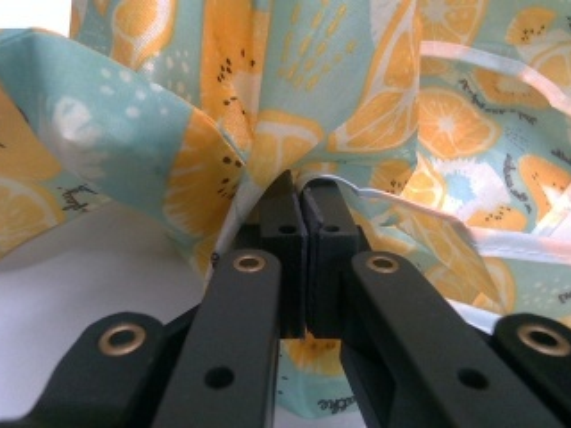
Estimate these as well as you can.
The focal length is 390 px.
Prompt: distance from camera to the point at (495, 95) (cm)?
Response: 21.4

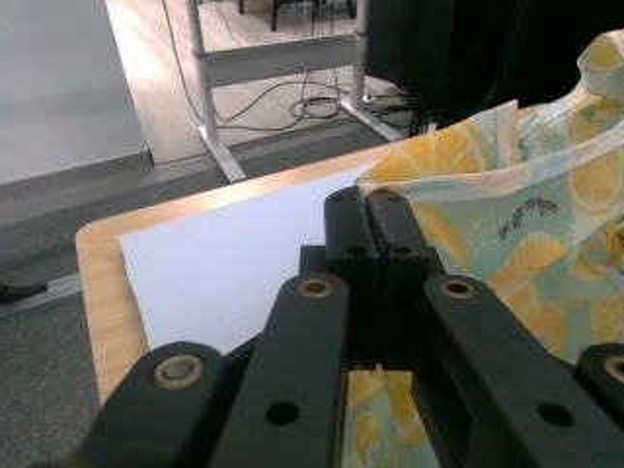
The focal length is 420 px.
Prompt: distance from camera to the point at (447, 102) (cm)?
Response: 188.6

